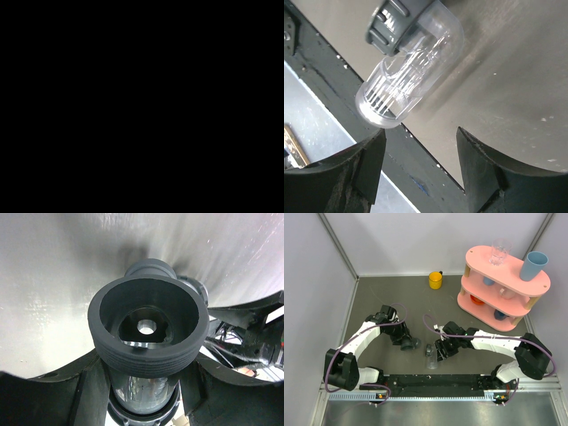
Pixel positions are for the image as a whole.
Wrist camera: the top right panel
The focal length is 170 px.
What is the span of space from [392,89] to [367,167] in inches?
2.86

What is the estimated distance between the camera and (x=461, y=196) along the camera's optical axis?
0.234 metres

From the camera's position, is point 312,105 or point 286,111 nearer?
point 312,105

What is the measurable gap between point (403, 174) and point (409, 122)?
0.342 feet

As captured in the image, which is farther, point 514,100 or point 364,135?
point 364,135

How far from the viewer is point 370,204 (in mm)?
106

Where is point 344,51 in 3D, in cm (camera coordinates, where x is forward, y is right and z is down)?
(23.1, -10.9, -7.6)

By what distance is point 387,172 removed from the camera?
29.7cm

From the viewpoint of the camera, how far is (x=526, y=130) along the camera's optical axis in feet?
0.505

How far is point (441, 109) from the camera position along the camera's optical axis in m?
0.191

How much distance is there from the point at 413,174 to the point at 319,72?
22.1 centimetres

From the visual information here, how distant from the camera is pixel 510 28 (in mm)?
128

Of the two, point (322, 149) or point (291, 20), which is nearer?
point (291, 20)

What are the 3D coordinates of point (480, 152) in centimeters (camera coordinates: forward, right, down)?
(9.3, 2.9, 2.4)

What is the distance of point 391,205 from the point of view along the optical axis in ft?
1.132

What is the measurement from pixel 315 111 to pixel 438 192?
27.7 cm

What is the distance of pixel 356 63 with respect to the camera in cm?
22.9

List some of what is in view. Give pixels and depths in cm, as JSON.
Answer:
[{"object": "grey collar", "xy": [400, 25], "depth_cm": 10.5}]
